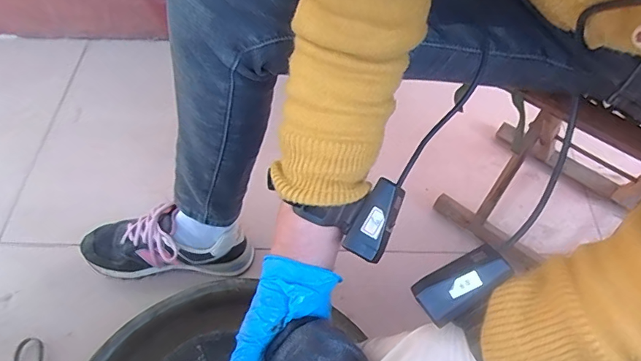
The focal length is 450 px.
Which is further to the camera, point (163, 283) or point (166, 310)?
point (163, 283)

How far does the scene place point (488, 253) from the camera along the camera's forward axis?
13.09 inches

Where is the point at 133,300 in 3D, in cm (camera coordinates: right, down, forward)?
(-28.5, 18.3, 68.7)

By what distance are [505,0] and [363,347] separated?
337mm

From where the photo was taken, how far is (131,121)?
34.39 inches

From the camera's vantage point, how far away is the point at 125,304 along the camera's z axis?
2.240 ft

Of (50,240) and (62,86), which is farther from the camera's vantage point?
(62,86)

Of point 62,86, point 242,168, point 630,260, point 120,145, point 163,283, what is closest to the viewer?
point 630,260

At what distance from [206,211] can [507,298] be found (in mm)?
397

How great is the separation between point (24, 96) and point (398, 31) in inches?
35.24

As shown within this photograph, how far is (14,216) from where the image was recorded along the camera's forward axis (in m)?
0.758

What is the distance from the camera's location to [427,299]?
333mm

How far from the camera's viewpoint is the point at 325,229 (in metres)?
0.391

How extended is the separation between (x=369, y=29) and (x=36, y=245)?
685 millimetres

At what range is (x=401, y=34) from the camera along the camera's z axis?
0.333 m

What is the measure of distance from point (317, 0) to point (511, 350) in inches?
10.75

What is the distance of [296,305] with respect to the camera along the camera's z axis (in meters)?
0.388

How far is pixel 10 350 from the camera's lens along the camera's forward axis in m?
0.645

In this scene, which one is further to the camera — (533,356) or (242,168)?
(242,168)

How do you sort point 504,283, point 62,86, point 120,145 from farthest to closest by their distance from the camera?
point 62,86 > point 120,145 > point 504,283

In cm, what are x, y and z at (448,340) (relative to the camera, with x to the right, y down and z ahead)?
(9.8, 12.2, 34.5)

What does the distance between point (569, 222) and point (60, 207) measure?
86.0 centimetres

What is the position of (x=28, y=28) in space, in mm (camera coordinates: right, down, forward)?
(-650, -339, 1006)
